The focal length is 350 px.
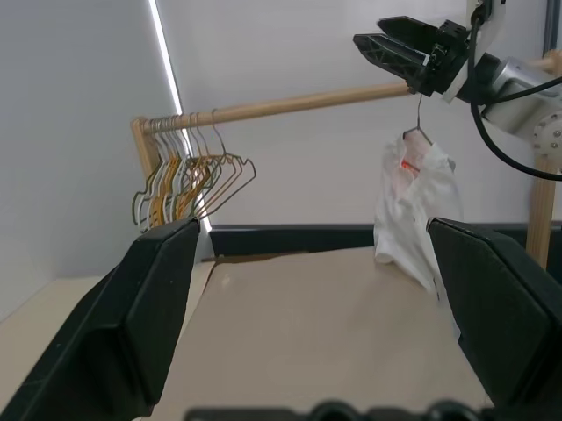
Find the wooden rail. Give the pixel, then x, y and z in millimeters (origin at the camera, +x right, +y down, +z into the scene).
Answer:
(299, 100), at (39, -220, 682)

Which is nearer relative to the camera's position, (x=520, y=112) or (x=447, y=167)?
(x=520, y=112)

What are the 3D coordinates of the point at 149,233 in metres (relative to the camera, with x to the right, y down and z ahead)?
(-0.032, 0.005, 0.085)

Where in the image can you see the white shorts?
[412,204]

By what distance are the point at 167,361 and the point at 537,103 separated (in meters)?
0.359

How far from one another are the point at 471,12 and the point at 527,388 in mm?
318

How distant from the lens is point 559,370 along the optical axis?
60 millimetres

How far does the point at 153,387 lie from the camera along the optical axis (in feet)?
0.233

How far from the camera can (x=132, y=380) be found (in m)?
0.067

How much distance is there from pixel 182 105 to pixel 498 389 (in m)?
1.322

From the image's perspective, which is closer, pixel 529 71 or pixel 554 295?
pixel 554 295

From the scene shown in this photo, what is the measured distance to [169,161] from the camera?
2.342 ft

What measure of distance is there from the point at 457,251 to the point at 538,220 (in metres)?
0.684

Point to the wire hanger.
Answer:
[419, 118]

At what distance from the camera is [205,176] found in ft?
2.449

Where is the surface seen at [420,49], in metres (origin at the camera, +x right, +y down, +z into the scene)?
(0.133, -0.154, 0.324)

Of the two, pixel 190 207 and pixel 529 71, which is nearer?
pixel 529 71

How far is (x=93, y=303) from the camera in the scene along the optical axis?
6.4 centimetres

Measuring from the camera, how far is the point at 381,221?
63.9cm

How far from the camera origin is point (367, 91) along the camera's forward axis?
1.988ft
